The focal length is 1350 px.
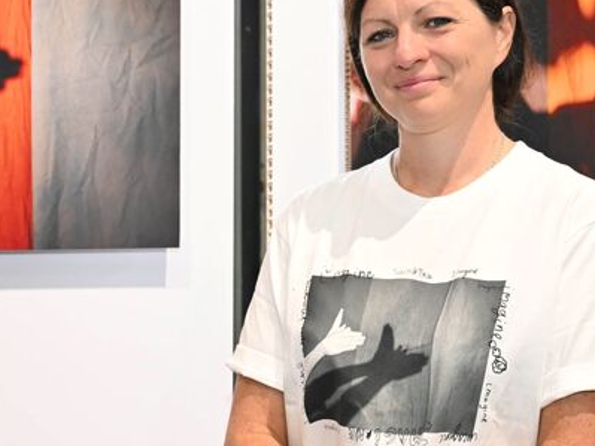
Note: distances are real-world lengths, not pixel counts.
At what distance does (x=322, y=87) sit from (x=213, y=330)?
1.65 feet

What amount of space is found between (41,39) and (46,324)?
1.60ft

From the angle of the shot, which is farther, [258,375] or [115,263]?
[115,263]

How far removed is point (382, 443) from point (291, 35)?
108cm

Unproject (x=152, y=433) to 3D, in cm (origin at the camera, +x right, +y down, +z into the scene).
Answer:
(-26, 38, 242)

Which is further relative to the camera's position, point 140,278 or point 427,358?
point 140,278

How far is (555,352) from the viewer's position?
161 centimetres

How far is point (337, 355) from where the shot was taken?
66.9 inches

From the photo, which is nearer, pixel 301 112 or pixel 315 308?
pixel 315 308

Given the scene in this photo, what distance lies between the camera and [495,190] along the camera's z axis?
5.56ft

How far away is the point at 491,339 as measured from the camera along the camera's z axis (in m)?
1.62

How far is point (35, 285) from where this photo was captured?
2321 mm

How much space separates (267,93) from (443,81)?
84cm

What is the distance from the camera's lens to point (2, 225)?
2.27 m

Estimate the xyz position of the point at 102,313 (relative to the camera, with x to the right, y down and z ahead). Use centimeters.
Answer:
(-34, 16, 237)

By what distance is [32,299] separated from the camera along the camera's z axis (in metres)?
2.31

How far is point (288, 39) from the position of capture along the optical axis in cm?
253

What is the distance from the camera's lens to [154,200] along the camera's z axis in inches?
94.3

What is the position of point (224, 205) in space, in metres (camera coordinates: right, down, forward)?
(-0.13, -0.03, 2.48)

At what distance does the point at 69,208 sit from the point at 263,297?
612 millimetres

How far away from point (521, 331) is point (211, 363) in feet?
3.15
